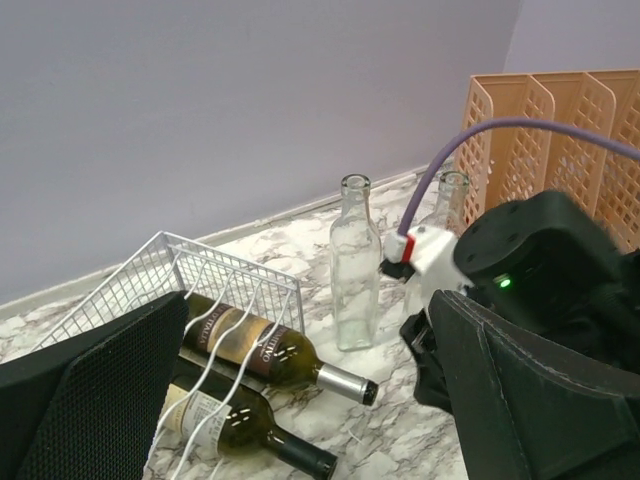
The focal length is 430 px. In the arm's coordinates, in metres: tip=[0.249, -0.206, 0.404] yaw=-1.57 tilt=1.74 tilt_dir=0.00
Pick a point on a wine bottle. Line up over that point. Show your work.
Wine bottle: pixel (286, 364)
Spot straight below the gripper: below the image
Error right in the image ≈ -0.042 m
Error up in the image ≈ 0.197 m
Image right, in the arm's axes = (cos(yaw), sin(yaw)) = (cos(-1.57), sin(-1.57)) = (0.001, -1.000)
Image up, in the arm's axes = (-sin(yaw), cos(yaw)) = (1.000, 0.001)
Move = error right × image right + error up × image up = -0.042 × (0.001, -1.000) + 0.197 × (1.000, 0.001) = (0.197, 0.042) m
New position = tip + move = (0.249, -0.206) + (0.197, 0.042) = (0.446, -0.164) m
Length of the move = √(0.197² + 0.042²) = 0.201 m
Lined up to begin with (within 0.02 m)? 0.201 ≥ 0.02, so no
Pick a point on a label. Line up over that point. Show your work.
Label: pixel (197, 407)
Spot straight below the gripper: below the image
Error right in the image ≈ -0.130 m
Error up in the image ≈ 0.135 m
Image right, in the arm's axes = (cos(yaw), sin(yaw)) = (cos(-1.57), sin(-1.57)) = (0.001, -1.000)
Image up, in the arm's axes = (-sin(yaw), cos(yaw)) = (1.000, 0.001)
Move = error right × image right + error up × image up = -0.130 × (0.001, -1.000) + 0.135 × (1.000, 0.001) = (0.135, 0.130) m
New position = tip + move = (0.249, -0.206) + (0.135, 0.130) = (0.384, -0.076) m
Length of the move = √(0.135² + 0.130²) = 0.187 m
Lined up to begin with (within 0.02 m)? 0.187 ≥ 0.02, so no
